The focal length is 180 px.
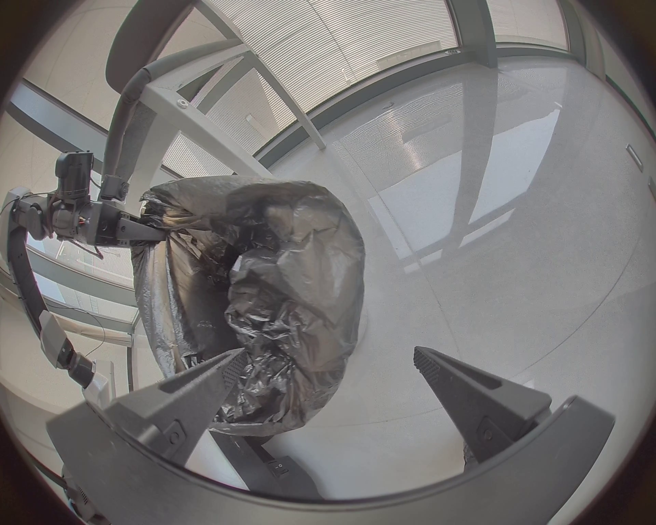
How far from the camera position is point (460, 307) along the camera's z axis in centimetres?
24.9

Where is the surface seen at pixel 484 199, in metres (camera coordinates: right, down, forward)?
(0.313, -0.125, 0.265)

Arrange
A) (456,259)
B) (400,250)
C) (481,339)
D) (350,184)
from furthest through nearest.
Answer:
(350,184), (400,250), (456,259), (481,339)

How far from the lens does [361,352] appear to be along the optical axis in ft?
1.02

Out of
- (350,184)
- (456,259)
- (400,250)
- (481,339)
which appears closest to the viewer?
(481,339)

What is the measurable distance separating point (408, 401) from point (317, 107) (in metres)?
0.95

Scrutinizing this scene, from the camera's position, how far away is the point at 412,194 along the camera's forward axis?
13.80 inches

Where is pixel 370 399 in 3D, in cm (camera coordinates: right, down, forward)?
(8.1, 25.2, 27.2)

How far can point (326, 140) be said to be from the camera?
0.57 m

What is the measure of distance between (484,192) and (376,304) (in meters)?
0.32

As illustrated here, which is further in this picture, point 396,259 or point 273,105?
point 273,105

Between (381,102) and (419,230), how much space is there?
56.2cm

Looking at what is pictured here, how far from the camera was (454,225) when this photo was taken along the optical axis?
289mm

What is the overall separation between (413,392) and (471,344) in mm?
126

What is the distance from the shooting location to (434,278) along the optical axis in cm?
28.6

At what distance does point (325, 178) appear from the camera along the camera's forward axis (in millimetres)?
503

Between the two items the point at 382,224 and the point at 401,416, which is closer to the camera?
the point at 401,416

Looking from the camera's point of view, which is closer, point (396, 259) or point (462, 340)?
point (462, 340)

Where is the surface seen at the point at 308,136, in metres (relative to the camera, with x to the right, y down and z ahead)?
(-0.074, -0.505, 0.617)

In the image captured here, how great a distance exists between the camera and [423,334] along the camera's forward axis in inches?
10.55

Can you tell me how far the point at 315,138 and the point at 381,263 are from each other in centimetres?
48.0

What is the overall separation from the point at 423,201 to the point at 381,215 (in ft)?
0.32

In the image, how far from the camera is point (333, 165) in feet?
1.65
